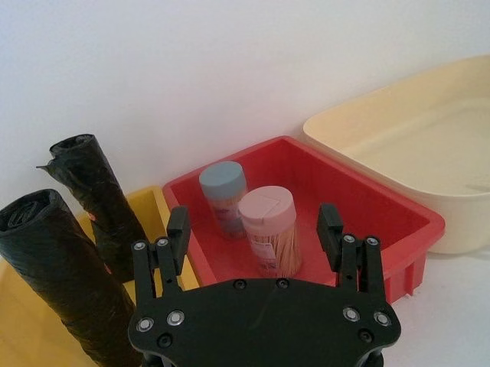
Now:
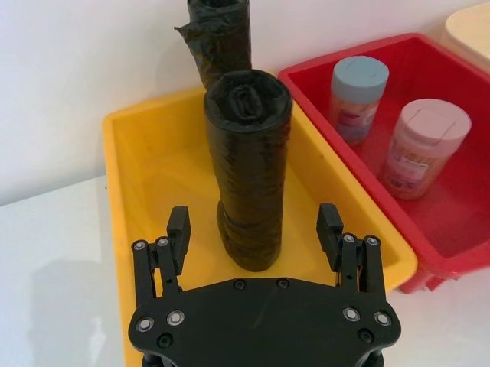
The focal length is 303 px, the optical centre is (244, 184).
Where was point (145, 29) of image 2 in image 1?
[36, 170]
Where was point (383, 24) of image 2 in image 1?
[252, 134]
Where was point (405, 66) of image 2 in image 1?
[283, 162]
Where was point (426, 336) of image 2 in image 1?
out of view
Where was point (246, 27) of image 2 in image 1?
[94, 157]
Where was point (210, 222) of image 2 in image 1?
hidden
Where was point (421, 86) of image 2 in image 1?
[298, 175]
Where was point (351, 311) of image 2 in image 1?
on the gripper
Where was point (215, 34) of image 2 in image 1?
[66, 166]
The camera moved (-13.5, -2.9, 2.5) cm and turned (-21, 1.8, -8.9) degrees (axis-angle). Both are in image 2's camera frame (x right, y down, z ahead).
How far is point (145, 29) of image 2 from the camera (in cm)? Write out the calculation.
Match in image 1: (36, 170)
Lens distortion: small
Without the rotation = (36, 170) rotated by (21, -1.8, 8.9) degrees = (11, 11)
Disparity in x = 11 - 145 = -134 px
Pixels from centre = 11 - 244 = -233 px
Depth = (focal length * move right - pixels from centre * move ahead) / disparity = (303 * (-13.5) - (-233) * 2.5) / (-134) = (-4090.5 - (-582.5)) / (-134) = -3508 / (-134) = 26.2 cm
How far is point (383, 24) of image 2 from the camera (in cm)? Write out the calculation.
Match in image 1: (252, 134)
Lens distortion: small
Without the rotation = (252, 134) rotated by (21, -1.8, 8.9) degrees = (261, 9)
Disparity in x = 261 - 383 = -122 px
Pixels from centre = 261 - 244 = 17 px
Depth = (focal length * move right - pixels from centre * move ahead) / disparity = (303 * (-13.5) - 17 * 2.5) / (-122) = (-4090.5 - 42.5) / (-122) = -4133 / (-122) = 33.9 cm
